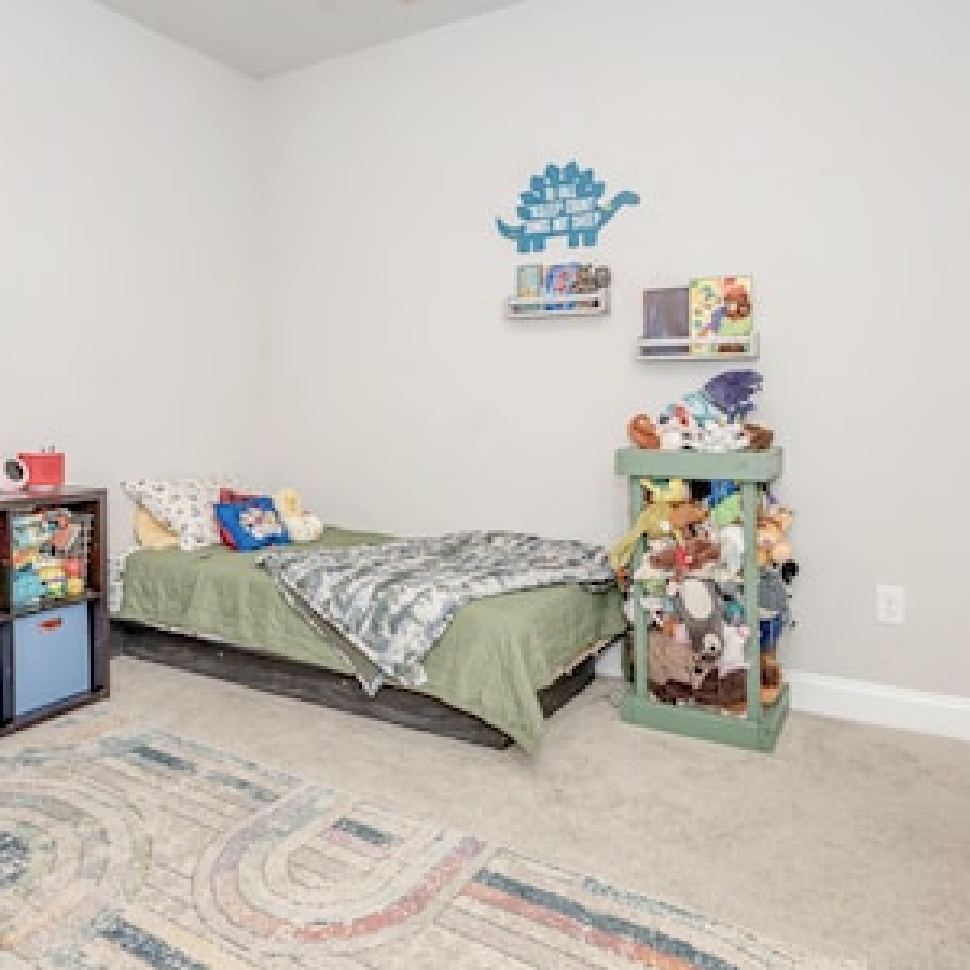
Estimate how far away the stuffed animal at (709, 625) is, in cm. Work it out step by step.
Edges: (707, 579), (720, 674)
Real span ≈ 30.1 cm
Apparent span = √((720 - 707)² + (674 - 579)²) = 96 px
Focal length ≈ 820 px
Depth = focal length · real span / apparent span = 820 · 30.1 / 96 = 257.1 cm
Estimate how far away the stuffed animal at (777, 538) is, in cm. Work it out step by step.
Edges: (774, 501), (775, 567)
Real span ≈ 21.0 cm
Apparent span = √((775 - 774)² + (567 - 501)²) = 66 px
Depth = focal length · real span / apparent span = 820 · 21.0 / 66 = 260.9 cm
